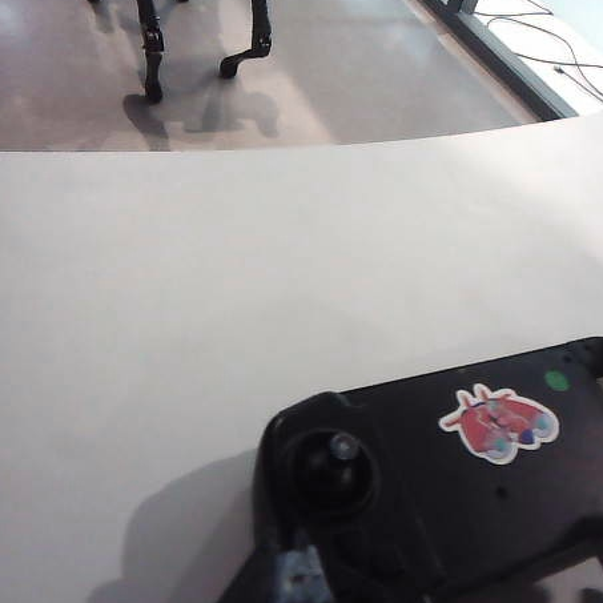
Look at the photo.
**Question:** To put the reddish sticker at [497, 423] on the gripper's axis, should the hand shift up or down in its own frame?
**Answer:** Down

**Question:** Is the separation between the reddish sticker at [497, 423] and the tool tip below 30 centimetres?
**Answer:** Yes

